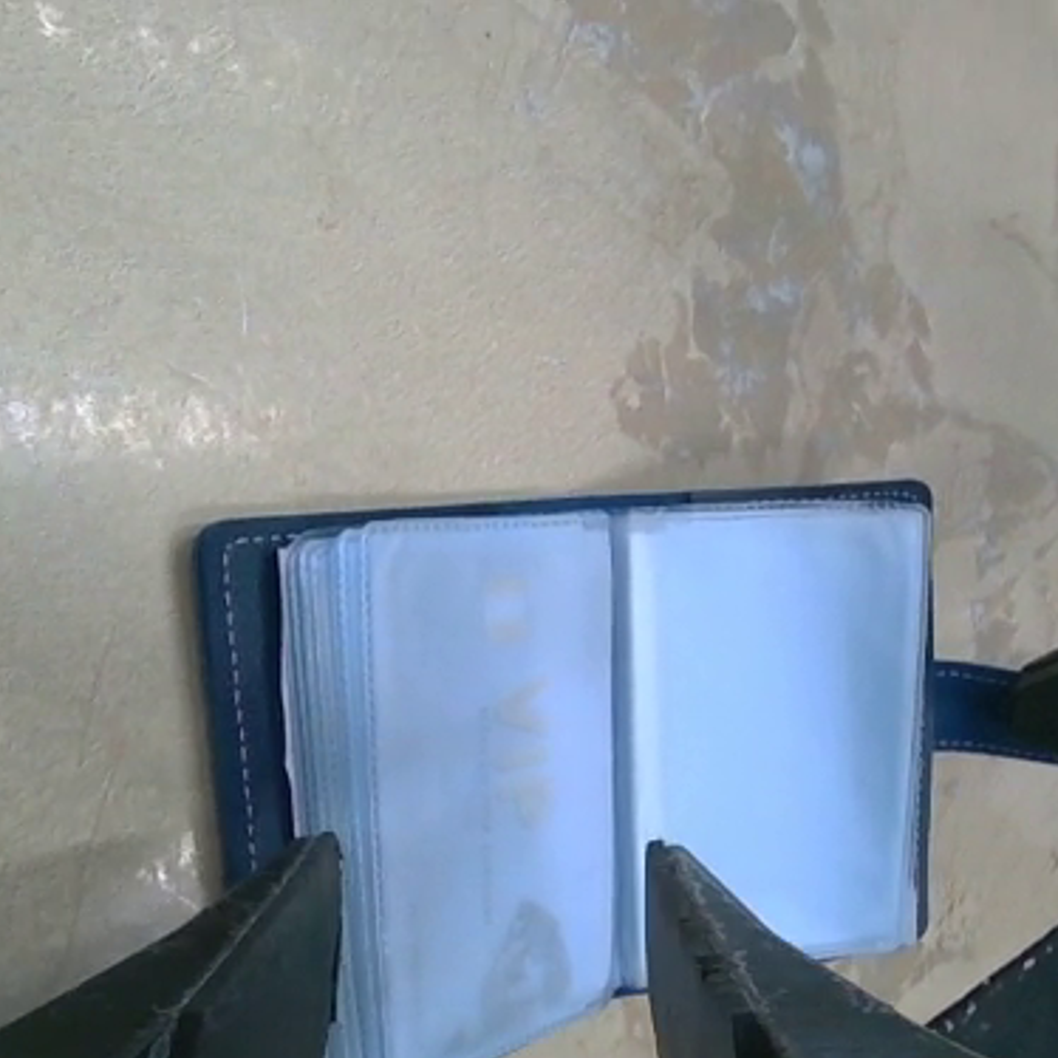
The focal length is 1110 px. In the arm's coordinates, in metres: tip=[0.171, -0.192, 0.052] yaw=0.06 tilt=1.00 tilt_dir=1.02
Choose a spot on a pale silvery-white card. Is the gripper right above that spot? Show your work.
Pale silvery-white card: at (476, 813)
Where the gripper would land: (360, 824)
Error right in the picture ≈ 0.024 m
Error up in the picture ≈ -0.001 m
Picture right, in the arm's axes = (cos(yaw), sin(yaw)) = (cos(0.06), sin(0.06)) = (0.998, 0.060)
Picture up, in the arm's axes = (-sin(yaw), cos(yaw)) = (-0.060, 0.998)
Move = error right × picture right + error up × picture up = 0.024 × (0.998, 0.060) + (-0.001) × (-0.060, 0.998) = (0.024, 0.000) m
New position = tip + move = (0.171, -0.192) + (0.024, 0.000) = (0.195, -0.192) m
Length of the move = √(0.024² + 0.000²) = 0.024 m
Lined up (within 0.02 m)? 0.024 ≥ 0.02, so no
